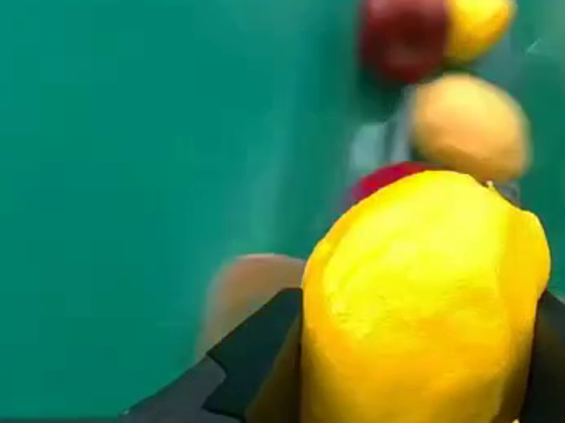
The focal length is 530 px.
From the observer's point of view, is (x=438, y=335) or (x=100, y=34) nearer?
(x=438, y=335)

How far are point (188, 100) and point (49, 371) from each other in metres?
0.167

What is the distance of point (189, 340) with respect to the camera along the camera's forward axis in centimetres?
28.8

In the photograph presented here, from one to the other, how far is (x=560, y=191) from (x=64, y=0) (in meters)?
0.356

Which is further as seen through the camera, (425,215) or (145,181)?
(145,181)

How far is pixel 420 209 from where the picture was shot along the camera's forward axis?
8.6cm

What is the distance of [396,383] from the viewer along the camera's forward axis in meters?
0.077

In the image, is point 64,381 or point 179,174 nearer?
point 64,381

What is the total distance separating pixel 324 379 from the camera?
84 millimetres

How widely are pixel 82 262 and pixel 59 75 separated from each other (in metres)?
0.110

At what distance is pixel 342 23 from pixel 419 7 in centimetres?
7.8

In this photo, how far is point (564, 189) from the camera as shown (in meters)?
0.373

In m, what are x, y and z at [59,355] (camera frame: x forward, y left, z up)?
(0.274, 0.108, -0.071)

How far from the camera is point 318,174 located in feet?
1.095

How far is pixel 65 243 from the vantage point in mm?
291

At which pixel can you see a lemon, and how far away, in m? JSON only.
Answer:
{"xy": [425, 335], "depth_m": 0.076}

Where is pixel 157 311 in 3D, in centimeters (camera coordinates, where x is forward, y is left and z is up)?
(28.9, 6.5, -5.3)

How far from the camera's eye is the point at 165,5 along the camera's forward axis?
13.68 inches
